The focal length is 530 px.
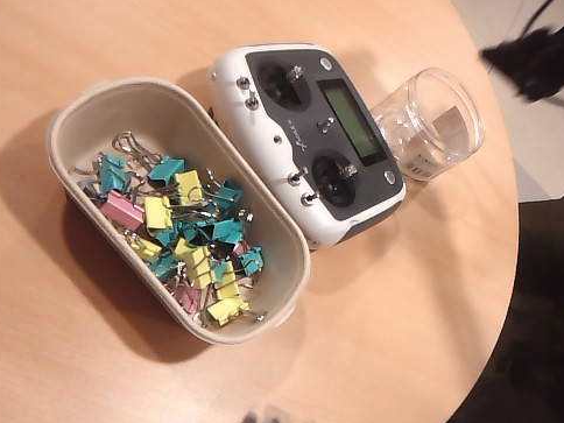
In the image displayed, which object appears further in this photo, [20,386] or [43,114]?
[43,114]

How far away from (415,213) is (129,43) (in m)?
0.307

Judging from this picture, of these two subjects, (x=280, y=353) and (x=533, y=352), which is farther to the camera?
(x=533, y=352)

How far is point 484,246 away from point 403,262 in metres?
0.129

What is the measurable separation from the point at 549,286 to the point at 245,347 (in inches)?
23.54

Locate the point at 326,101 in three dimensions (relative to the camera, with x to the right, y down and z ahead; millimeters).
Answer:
(38, -93, 450)

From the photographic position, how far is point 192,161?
1.305 ft

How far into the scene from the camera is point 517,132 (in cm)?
228.6

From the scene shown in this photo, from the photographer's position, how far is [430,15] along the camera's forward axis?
688 mm

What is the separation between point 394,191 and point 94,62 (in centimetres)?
26.2

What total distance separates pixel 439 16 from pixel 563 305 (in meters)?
0.453

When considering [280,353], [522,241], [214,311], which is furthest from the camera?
[522,241]

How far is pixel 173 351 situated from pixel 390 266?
223 mm

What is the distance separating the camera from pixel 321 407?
396 mm

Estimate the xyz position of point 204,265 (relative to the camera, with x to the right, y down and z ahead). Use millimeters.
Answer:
(-51, 36, 352)

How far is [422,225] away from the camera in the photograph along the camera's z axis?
1.746ft

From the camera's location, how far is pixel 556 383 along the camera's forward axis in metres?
0.713

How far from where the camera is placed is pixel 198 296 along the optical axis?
35.8cm

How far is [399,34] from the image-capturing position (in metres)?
0.635

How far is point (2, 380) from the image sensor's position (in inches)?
11.93

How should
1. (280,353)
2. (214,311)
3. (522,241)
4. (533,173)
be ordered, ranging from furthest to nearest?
(533,173), (522,241), (280,353), (214,311)

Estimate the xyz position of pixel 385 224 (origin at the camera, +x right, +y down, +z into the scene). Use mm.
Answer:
(99, 12, 505)

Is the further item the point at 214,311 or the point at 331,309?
the point at 331,309
